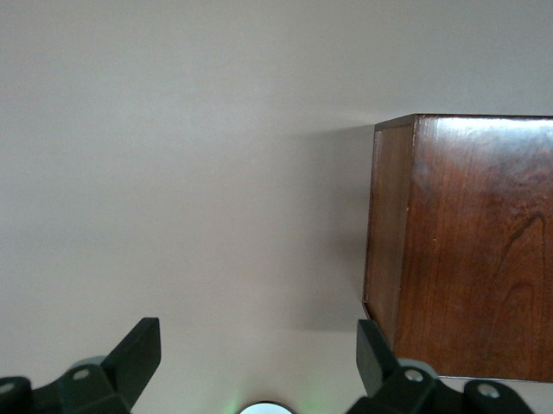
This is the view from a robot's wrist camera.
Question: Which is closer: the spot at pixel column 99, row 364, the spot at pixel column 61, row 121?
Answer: the spot at pixel column 99, row 364

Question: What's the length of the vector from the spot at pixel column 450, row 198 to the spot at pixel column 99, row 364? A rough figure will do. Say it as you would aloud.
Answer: forty centimetres

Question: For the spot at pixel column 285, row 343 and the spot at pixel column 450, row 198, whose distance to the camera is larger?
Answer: the spot at pixel column 285, row 343

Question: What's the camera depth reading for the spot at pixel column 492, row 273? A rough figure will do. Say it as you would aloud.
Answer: forty-two centimetres

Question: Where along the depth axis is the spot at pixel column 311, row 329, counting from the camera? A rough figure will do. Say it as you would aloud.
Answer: sixty-seven centimetres

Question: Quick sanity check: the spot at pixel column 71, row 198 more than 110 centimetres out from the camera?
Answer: no

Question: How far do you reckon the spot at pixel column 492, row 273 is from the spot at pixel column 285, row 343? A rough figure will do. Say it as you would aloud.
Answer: forty-two centimetres

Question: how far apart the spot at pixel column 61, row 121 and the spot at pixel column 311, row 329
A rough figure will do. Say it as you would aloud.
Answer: sixty-three centimetres

